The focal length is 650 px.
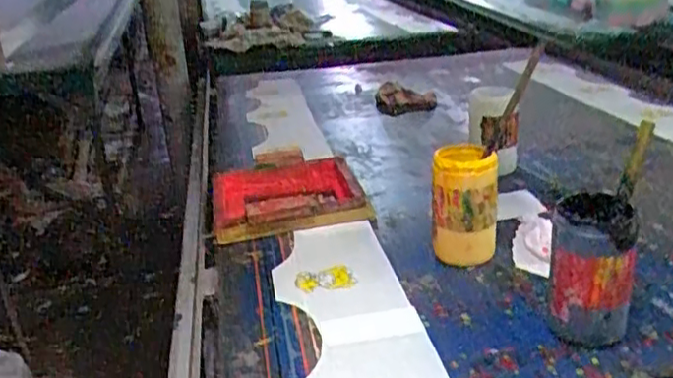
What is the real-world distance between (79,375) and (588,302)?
1.727 m

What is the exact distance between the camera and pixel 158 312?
2.119 meters

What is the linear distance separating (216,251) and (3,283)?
1.420 metres

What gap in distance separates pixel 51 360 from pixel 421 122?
53.54 inches

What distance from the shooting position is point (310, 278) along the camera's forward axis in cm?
96.9

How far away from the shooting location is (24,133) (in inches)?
94.54

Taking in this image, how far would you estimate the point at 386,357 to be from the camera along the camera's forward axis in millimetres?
797

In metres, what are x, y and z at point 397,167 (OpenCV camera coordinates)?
(0.134, -0.047, 1.446)

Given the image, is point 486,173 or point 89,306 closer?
point 486,173

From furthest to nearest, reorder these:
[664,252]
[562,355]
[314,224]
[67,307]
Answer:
[67,307] > [314,224] > [664,252] > [562,355]

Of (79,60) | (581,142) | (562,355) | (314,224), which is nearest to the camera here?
(562,355)

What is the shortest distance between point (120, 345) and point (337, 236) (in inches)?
51.52

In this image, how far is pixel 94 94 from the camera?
228.9 centimetres

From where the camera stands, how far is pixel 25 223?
98.06 inches

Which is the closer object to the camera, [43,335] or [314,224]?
[314,224]

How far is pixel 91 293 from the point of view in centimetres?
225.8

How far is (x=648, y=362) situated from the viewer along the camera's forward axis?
76.2 centimetres

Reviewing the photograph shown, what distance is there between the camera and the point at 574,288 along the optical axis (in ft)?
2.580

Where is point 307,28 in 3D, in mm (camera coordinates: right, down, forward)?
(-121, -671, 2719)

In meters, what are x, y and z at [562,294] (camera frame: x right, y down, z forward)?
(0.276, 0.129, 0.798)

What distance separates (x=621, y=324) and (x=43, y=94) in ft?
6.908

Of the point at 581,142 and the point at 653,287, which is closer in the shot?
the point at 653,287

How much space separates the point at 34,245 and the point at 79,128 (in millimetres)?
472
